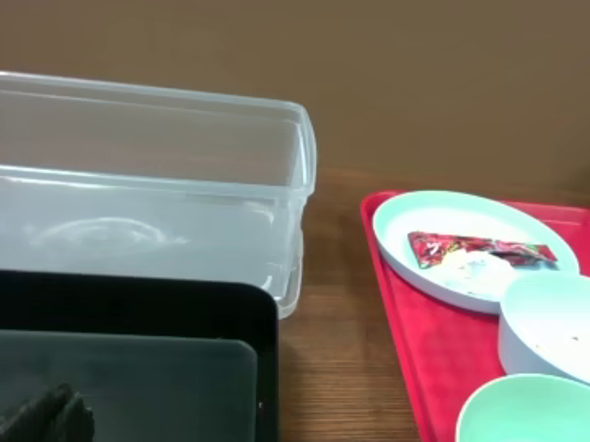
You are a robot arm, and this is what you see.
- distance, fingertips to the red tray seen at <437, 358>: 28.9 cm
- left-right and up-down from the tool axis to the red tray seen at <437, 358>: right 6.7 cm; down 17.5 cm
